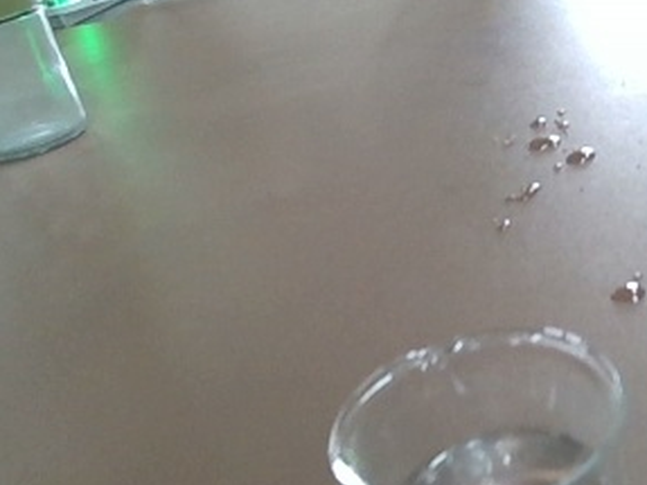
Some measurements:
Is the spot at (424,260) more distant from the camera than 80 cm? No.
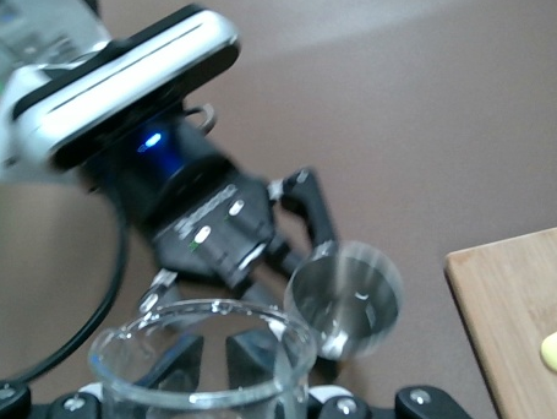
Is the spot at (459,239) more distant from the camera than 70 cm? No.
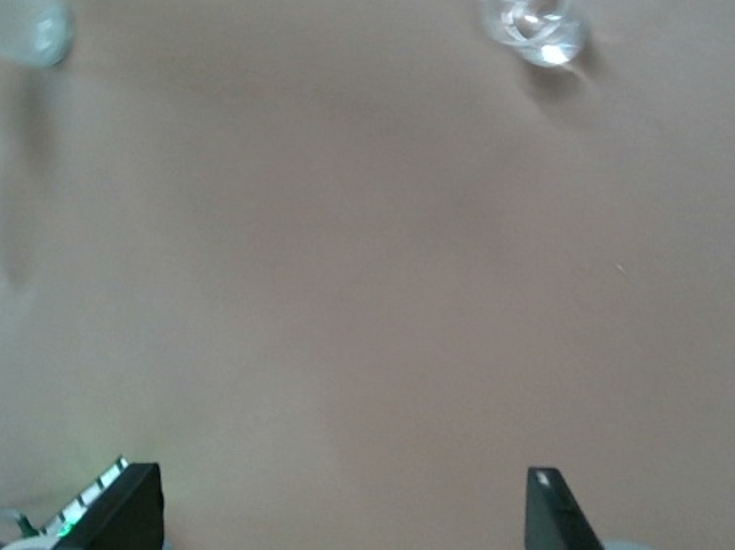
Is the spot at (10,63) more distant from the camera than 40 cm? Yes.
